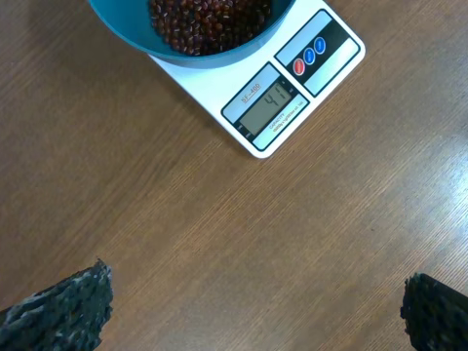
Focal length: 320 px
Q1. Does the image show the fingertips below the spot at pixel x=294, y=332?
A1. No.

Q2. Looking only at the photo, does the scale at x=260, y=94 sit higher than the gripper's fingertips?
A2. Yes.

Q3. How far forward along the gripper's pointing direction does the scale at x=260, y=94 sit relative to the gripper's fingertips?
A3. Close to 0.233 m.

